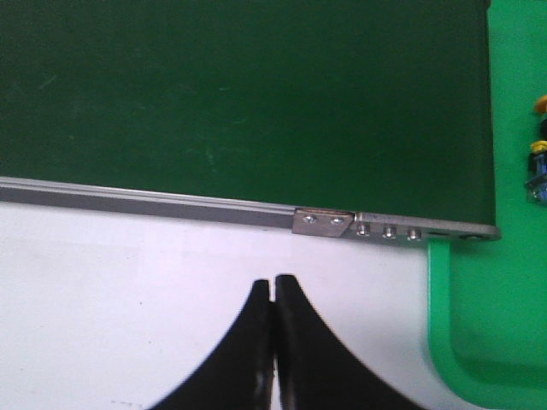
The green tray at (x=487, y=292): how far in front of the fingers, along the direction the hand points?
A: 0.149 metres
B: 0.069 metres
A
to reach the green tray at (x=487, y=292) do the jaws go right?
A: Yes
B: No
A
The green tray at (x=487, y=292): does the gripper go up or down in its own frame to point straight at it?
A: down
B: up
A
